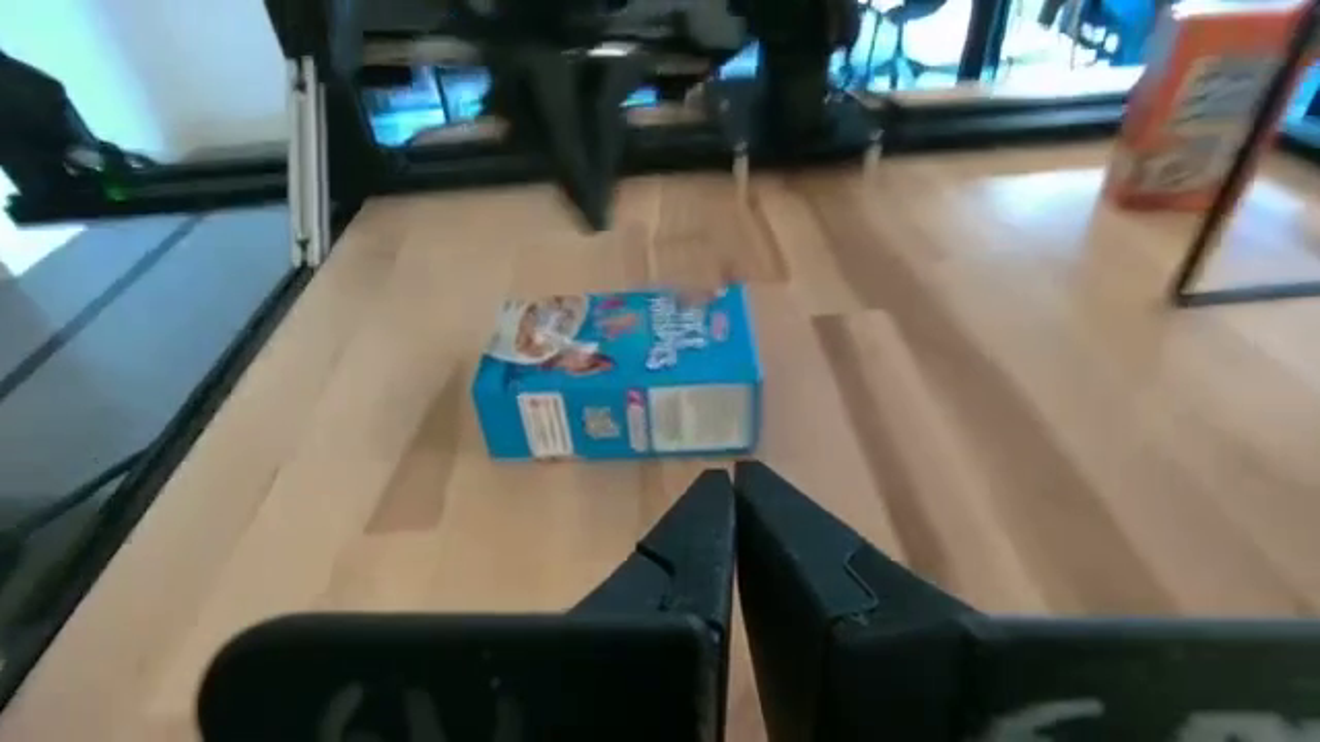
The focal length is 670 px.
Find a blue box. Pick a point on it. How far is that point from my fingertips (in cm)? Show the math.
Where the fingertips would meet: pixel (735, 486), depth ~ 10.9 cm
Blue box: pixel (615, 372), depth ~ 27.8 cm
Ahead = object depth - fingertip depth = 27.8 - 10.9 = 16.9 cm
Right of the fingertips ~ -3.4 cm
Down from the fingertips ~ -1.9 cm
Total distance = sqrt(ahead**2 + right**2 + down**2) = sqrt(16.9**2 + (-3.4)**2 + (-1.9)**2) = 17.3 cm
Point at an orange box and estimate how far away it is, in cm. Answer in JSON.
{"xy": [1222, 40], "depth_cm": 38.9}
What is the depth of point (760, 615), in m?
0.08
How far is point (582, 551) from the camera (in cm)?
26.1
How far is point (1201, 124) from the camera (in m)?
0.42
